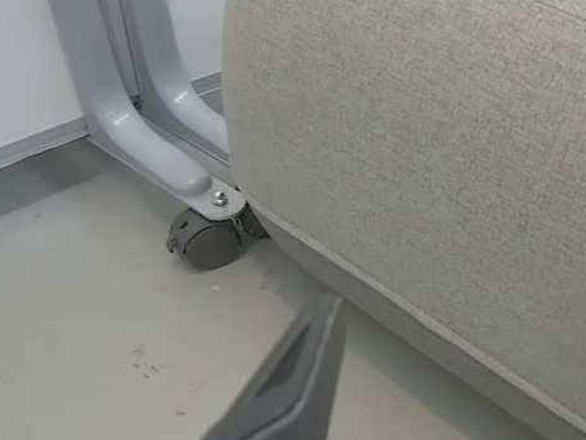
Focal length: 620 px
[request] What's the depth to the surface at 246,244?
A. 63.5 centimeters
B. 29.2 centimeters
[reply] A. 63.5 centimeters
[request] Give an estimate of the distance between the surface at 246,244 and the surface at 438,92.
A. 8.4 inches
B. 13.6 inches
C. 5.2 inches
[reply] B. 13.6 inches
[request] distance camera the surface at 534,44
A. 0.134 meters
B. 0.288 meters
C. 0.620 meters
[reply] B. 0.288 meters
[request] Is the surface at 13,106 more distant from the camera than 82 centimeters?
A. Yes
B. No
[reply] B. No
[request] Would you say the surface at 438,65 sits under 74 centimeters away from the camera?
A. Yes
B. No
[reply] A. Yes
